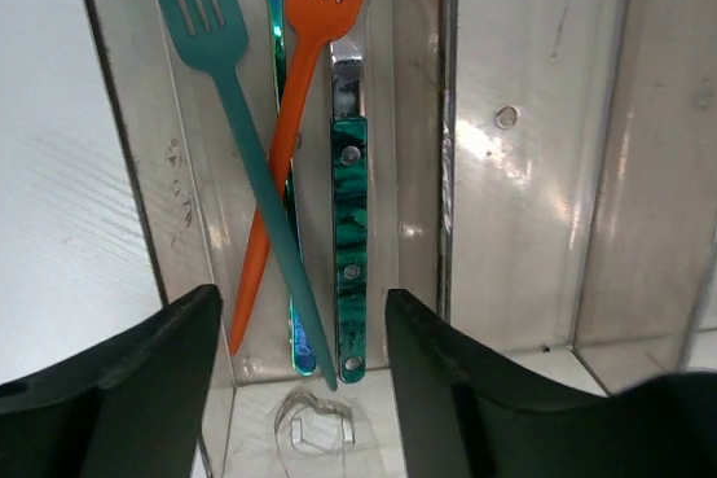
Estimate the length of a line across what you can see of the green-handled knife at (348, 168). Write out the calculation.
Real size ≈ 1.2 cm
Edges: (332, 168), (367, 169)
Size in pixels = √((367 - 332)² + (169 - 168)²) = 35 px
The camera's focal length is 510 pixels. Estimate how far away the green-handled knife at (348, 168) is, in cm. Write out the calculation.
Distance from the camera = focal length · real size / size in pixels = 510 · 1.2 / 35 = 17.5 cm
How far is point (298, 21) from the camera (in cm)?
15.6
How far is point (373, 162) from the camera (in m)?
0.187
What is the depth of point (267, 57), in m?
0.167
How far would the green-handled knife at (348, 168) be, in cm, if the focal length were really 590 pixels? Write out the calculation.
Distance from the camera = focal length · real size / size in pixels = 590 · 1.2 / 35 = 20.2 cm
